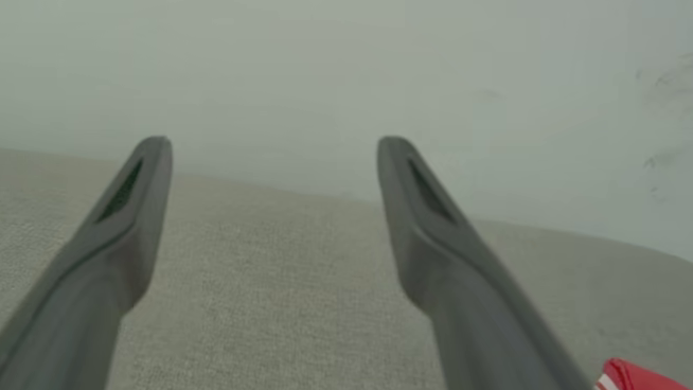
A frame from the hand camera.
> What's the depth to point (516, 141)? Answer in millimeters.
628 millimeters
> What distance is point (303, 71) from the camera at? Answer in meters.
0.599 meters
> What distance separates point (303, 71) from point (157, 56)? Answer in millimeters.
183 millimeters
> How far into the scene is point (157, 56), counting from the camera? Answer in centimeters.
59.7 centimeters
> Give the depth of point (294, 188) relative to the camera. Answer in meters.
0.673 meters
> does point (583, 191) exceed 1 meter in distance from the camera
No
